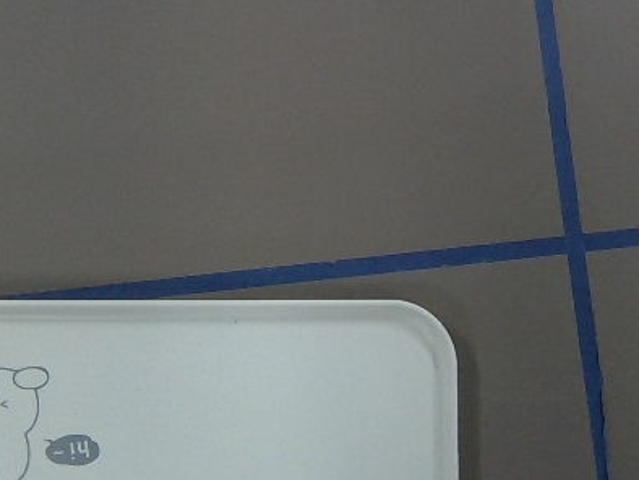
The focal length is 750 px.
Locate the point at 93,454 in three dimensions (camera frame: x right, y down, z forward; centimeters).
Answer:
(-12.0, 11.4, 41.2)

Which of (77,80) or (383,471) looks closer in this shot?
(383,471)

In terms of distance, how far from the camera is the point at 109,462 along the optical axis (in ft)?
1.348

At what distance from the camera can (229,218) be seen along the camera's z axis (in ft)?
1.376

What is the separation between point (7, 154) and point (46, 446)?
161 millimetres

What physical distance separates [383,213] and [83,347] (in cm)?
17.8

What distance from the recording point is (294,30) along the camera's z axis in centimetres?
42.5

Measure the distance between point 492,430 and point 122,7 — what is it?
0.312 m

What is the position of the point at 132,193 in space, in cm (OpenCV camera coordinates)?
(-10.3, -2.6, 42.4)

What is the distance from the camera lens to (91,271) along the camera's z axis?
42.2 centimetres

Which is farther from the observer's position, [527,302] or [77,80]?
[77,80]

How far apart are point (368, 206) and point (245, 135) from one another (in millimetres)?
79

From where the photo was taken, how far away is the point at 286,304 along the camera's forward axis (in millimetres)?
404

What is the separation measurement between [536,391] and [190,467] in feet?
0.620

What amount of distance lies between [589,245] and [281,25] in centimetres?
21.1

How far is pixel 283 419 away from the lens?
1.334ft

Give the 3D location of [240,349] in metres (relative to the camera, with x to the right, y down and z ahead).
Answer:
(-0.042, 0.059, 0.411)

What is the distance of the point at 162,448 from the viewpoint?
1.345 ft

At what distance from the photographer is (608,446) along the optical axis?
396mm

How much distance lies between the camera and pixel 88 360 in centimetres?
41.6
